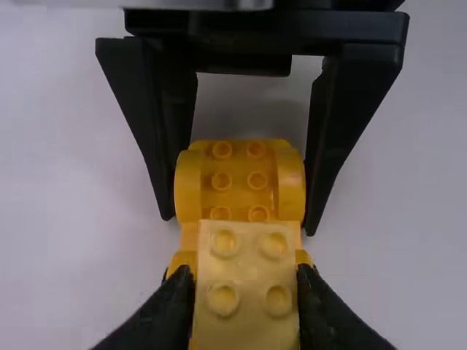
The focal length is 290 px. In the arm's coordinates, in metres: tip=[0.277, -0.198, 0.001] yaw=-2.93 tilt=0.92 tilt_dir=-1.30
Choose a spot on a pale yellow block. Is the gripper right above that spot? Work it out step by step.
Pale yellow block: pixel (248, 281)
Where the gripper would land: (241, 281)
Error right in the picture ≈ 0.003 m
Error up in the picture ≈ -0.002 m
Picture right, in the arm's axes = (cos(yaw), sin(yaw)) = (cos(-2.93), sin(-2.93)) = (-0.978, -0.210)
Picture up, in the arm's axes = (-sin(yaw), cos(yaw)) = (0.210, -0.978)
Move = error right × picture right + error up × picture up = 0.003 × (-0.978, -0.210) + (-0.002) × (0.210, -0.978) = (-0.003, 0.001) m
Goal = tip + move = (0.277, -0.198) + (-0.003, 0.001) = (0.274, -0.197) m
Distance to move = √((-0.003)² + 0.001²) = 0.003 m
Lined up (within 0.02 m)? 0.003 < 0.02, so yes
